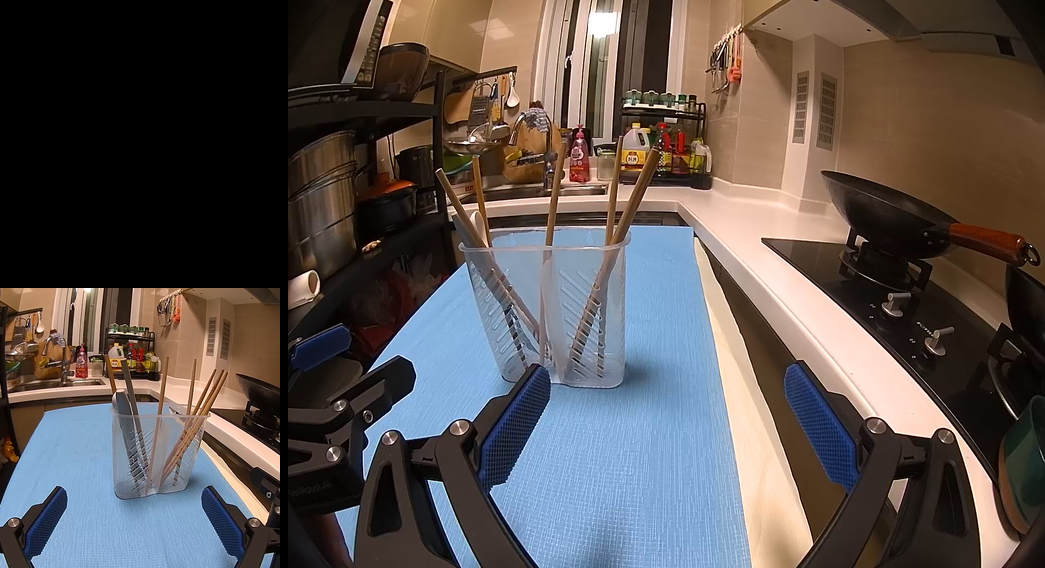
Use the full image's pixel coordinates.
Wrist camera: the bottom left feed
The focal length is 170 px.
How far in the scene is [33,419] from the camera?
789 millimetres

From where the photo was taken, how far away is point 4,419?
69.6 cm

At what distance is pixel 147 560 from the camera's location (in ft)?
0.56

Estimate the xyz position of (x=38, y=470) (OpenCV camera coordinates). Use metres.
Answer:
(-0.219, 0.088, 0.310)

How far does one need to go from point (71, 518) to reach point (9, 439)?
82.7cm

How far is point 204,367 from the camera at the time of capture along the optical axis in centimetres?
108.8

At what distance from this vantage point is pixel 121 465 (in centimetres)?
25.2

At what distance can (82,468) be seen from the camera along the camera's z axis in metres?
0.34

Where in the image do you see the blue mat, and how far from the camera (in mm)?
(85, 453), 392 mm

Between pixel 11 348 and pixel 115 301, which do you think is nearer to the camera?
pixel 11 348

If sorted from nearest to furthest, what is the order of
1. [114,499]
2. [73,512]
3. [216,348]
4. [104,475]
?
[73,512] < [114,499] < [104,475] < [216,348]

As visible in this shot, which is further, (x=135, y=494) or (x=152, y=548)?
(x=135, y=494)

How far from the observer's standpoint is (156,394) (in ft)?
2.85

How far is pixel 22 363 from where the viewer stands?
1.01m

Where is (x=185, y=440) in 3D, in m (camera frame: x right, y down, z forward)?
(0.072, 0.020, 0.259)

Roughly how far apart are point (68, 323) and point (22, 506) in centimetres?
150.7

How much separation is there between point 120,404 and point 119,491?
0.15 m

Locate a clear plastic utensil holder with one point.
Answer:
(156,453)

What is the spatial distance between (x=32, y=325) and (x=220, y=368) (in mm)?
1467
